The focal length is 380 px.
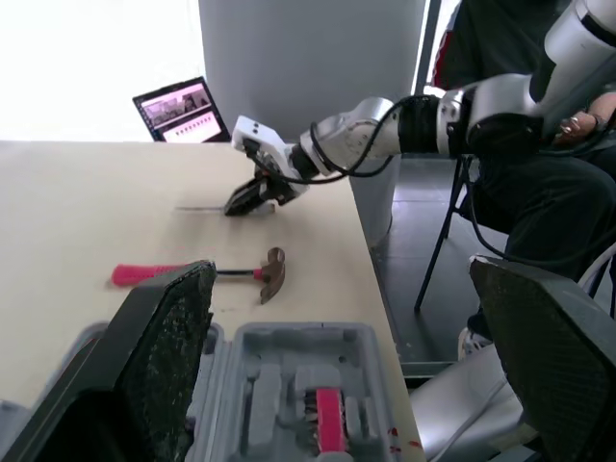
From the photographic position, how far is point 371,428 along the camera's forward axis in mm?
248

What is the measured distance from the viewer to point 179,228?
0.469m

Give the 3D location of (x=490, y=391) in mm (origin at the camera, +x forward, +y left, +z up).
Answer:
(363, -175, -154)

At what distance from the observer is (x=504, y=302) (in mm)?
87

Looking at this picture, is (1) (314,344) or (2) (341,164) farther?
(2) (341,164)

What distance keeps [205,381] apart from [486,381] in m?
0.273

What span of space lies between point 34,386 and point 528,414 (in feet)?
1.105

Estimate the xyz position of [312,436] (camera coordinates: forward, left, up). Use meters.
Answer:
(0.246, -0.002, -0.133)

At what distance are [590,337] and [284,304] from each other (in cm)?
31.5

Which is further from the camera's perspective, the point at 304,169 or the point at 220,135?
the point at 220,135

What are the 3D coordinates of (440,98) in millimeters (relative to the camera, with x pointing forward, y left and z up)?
(378, -131, 133)

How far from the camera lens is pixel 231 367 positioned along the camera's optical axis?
282mm

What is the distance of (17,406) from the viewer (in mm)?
254

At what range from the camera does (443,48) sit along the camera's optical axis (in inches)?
43.22

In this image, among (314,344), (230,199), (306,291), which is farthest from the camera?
(230,199)

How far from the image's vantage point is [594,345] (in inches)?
2.37

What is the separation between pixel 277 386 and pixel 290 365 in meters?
0.025

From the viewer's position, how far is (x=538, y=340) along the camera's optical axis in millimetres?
74

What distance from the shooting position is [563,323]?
0.067 metres

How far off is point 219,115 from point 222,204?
0.673 m

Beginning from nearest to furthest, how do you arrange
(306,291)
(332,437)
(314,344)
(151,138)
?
1. (332,437)
2. (314,344)
3. (306,291)
4. (151,138)

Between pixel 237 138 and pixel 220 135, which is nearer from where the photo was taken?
pixel 237 138

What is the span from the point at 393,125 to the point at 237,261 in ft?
0.720
